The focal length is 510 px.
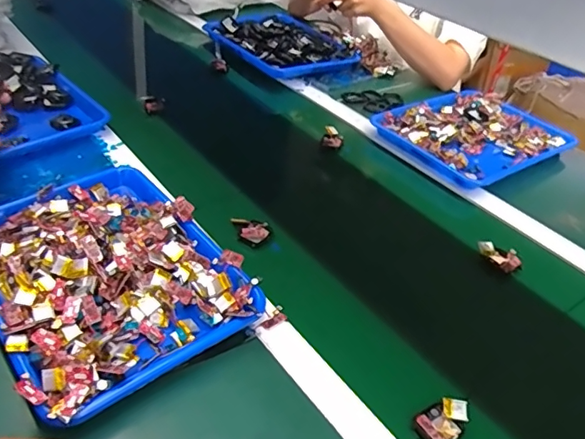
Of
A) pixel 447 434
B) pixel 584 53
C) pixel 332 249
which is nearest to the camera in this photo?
pixel 584 53

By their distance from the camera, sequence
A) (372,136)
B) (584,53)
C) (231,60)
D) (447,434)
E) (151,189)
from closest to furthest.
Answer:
(584,53), (447,434), (151,189), (372,136), (231,60)

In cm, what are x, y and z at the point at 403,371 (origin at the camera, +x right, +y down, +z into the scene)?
(15.6, 21.5, 73.8)

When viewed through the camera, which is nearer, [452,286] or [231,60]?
[231,60]

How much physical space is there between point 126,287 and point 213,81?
0.680m

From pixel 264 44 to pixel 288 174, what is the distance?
0.415 meters

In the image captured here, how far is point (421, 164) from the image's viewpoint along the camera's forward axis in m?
0.859

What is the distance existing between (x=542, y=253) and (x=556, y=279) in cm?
3.7

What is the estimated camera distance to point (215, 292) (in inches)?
22.64

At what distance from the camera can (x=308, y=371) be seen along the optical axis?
1.839 feet

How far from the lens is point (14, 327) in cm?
48.3

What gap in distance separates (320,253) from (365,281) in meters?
0.149

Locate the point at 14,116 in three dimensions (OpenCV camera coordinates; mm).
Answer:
(-460, -171, 821)

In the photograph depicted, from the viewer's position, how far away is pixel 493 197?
2.669 feet

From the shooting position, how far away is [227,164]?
1291 millimetres

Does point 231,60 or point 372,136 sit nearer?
point 372,136

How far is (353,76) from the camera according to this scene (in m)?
1.140

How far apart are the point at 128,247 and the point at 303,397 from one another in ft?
0.849

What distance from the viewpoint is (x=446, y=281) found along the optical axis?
4.533 feet

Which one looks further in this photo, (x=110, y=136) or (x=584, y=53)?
(x=110, y=136)

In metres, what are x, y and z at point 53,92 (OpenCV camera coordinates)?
(-0.424, -0.226, 0.886)

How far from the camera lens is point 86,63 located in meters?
1.201

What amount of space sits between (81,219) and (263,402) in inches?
11.74
